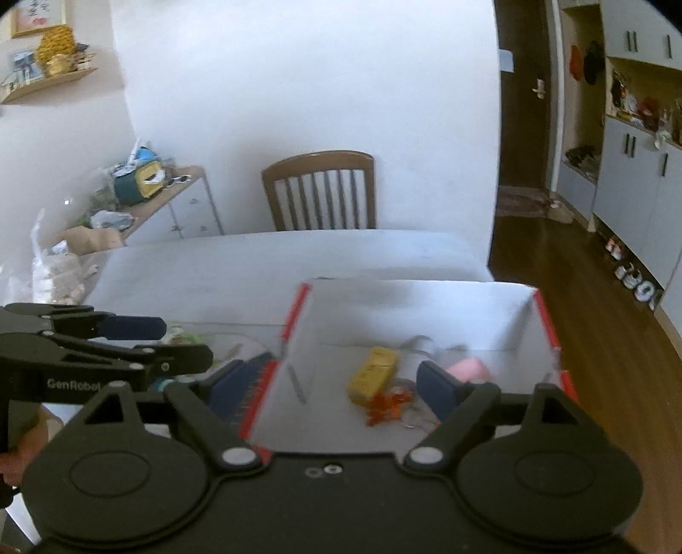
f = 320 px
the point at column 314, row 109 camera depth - 1082 mm.
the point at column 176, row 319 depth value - 521 mm.
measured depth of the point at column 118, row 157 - 1103 mm.
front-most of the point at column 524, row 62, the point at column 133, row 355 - The point at column 133, row 355.
